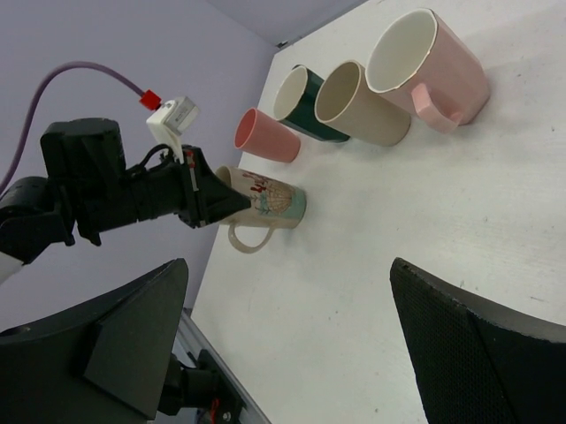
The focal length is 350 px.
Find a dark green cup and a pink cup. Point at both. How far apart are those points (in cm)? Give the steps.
Dark green cup: at (294, 109), depth ~ 46.8 cm
Pink cup: at (262, 137), depth ~ 59.8 cm
Offset in the image plane ~ 5.4 cm
Depth offset = 59.8 - 46.8 = 13.0 cm
Distance = sqrt(offset in the image plane**2 + depth offset**2) = sqrt(5.4**2 + 13.0**2) = 14.1 cm
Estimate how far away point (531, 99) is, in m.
0.323
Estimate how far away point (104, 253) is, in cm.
77.9
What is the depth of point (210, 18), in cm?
83.9
